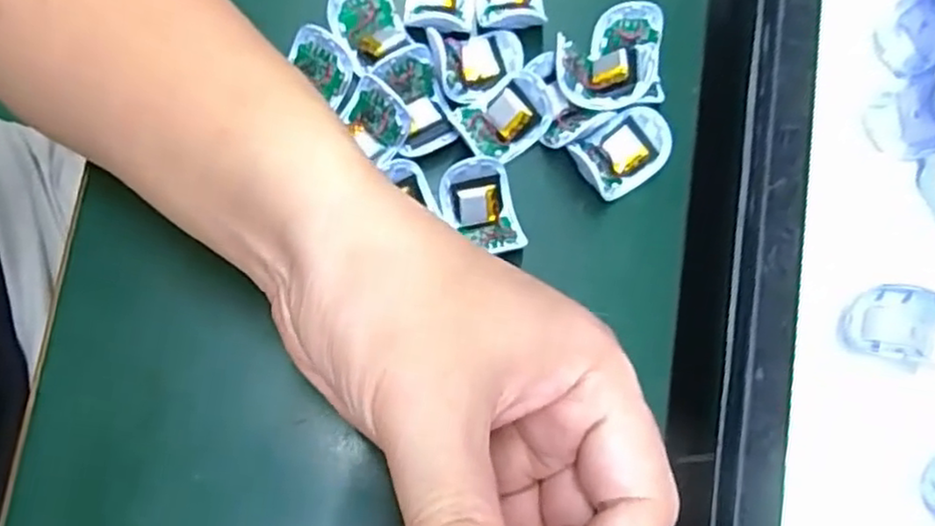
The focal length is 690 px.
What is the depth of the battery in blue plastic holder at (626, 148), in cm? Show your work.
Edge pixels: (582, 177), (664, 117)
Physical size ≈ 4.4 cm
Size in the image = √((664 - 582)² + (177 - 117)²) = 102 px
Distance from the camera = focal length · physical size / size in the image = 690 · 4.4 / 102 = 29.8 cm
